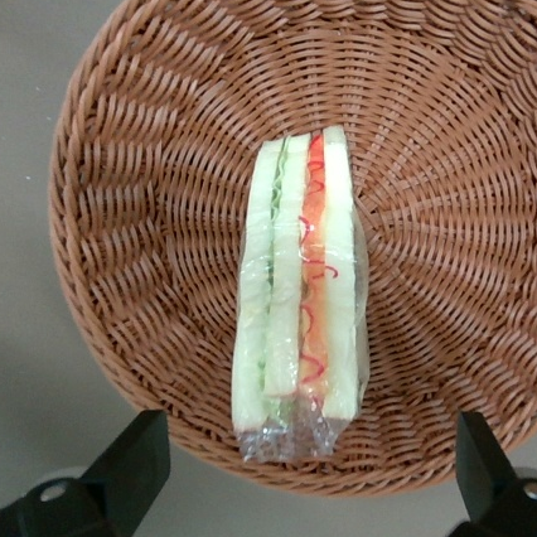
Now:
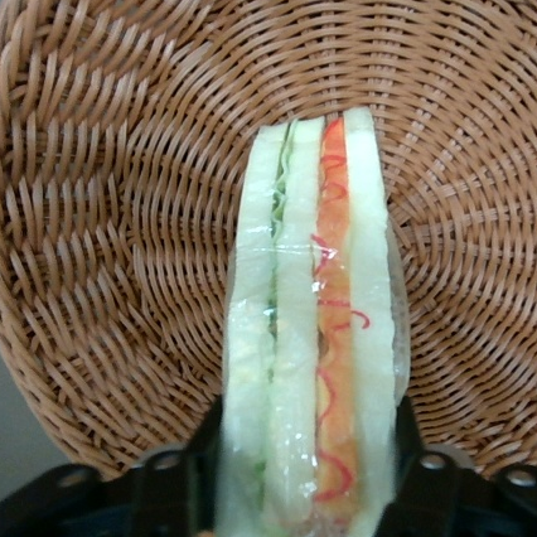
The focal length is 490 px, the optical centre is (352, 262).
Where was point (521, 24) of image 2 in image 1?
[453, 61]
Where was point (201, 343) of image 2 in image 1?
[220, 310]
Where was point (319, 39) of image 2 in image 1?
[305, 76]
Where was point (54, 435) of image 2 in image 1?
[114, 379]
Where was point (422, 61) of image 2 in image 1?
[381, 90]
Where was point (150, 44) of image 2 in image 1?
[180, 83]
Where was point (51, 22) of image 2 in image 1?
[114, 72]
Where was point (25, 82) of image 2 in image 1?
[95, 115]
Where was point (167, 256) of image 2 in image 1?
[192, 243]
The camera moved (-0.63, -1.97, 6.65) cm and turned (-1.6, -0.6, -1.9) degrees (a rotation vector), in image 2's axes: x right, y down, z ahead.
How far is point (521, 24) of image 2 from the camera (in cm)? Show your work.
Match in image 1: (453, 61)
Lens distortion: small
Without the rotation = (453, 61) rotated by (1.6, 0.6, 1.9) degrees = (467, 48)
Disparity in x = 467 - 521 = -54 px
Pixels from centre = 467 - 352 = 115 px
Depth = (focal length * move right - pixels from centre * move ahead) / disparity = (490 * (-0.63) - 115 * 6.65) / (-54) = (-308.7 - 764.75) / (-54) = -1073.45 / (-54) = 19.9 cm
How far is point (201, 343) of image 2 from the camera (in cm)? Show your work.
Match in image 1: (220, 310)
Lens distortion: small
Without the rotation = (220, 310) rotated by (1.6, 0.6, 1.9) degrees = (224, 292)
Disparity in y = 292 - 343 = -51 px
Pixels from centre = 292 - 262 = 30 px
Depth = (focal length * move down - pixels from centre * move ahead) / disparity = (490 * (-1.97) - 30 * 6.65) / (-51) = (-965.3 - 199.5) / (-51) = -1164.8 / (-51) = 22.8 cm
